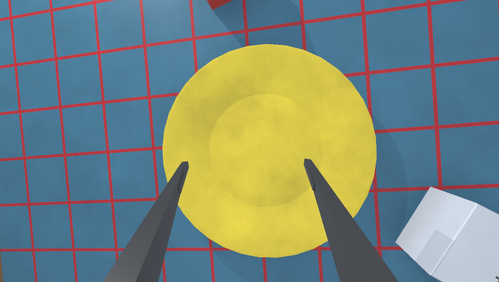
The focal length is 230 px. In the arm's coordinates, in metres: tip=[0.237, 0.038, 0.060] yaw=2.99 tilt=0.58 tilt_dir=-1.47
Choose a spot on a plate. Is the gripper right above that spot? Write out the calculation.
Plate: at (265, 147)
Going straight down, the gripper lands at: (262, 150)
Error right in the image ≈ 0.003 m
Error up in the image ≈ 0.003 m
Image right, in the arm's axes = (cos(yaw), sin(yaw)) = (cos(2.99), sin(2.99)) = (-0.989, 0.151)
Image up, in the arm's axes = (-sin(yaw), cos(yaw)) = (-0.151, -0.989)
Move = error right × image right + error up × image up = 0.003 × (-0.989, 0.151) + 0.003 × (-0.151, -0.989) = (-0.003, -0.003) m
Goal = tip + move = (0.237, 0.038) + (-0.003, -0.003) = (0.234, 0.035) m
Distance to move = √((-0.003)² + (-0.003)²) = 0.004 m
Lined up (within 0.02 m)? 0.004 < 0.02, so yes
